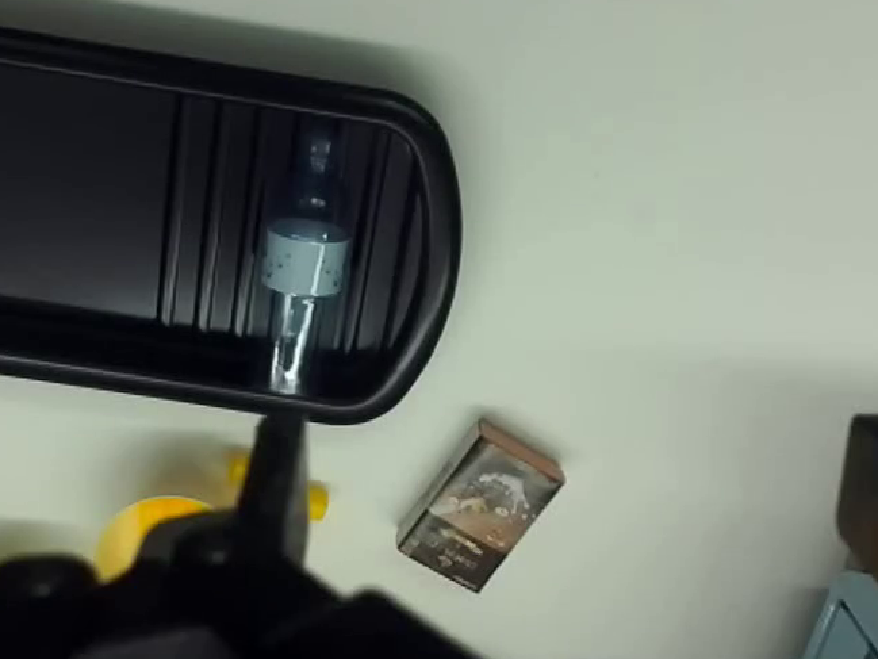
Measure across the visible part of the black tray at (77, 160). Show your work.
Real size ~ 15.0 cm
Opposite edges: (130, 392), (184, 58)
Size in pixels = sqrt((184 - 130)**2 + (392 - 58)**2) = 338 px
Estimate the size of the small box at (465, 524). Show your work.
Real size ~ 7.8 cm
Opposite edges: (432, 568), (526, 446)
Size in pixels = sqrt((526 - 432)**2 + (568 - 446)**2) = 154 px
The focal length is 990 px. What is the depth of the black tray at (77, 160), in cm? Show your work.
Depth = focal length * real size / size in pixels = 990 * 15.0 / 338 = 43.9 cm
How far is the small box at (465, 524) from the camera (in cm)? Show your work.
Depth = focal length * real size / size in pixels = 990 * 7.8 / 154 = 50.1 cm
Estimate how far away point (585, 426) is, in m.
0.48
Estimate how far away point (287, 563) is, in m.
0.12
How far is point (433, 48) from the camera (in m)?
0.42
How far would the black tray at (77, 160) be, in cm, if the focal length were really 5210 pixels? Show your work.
Depth = focal length * real size / size in pixels = 5210 * 15.0 / 338 = 231.2 cm
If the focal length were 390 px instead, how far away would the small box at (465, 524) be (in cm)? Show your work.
Depth = focal length * real size / size in pixels = 390 * 7.8 / 154 = 19.8 cm
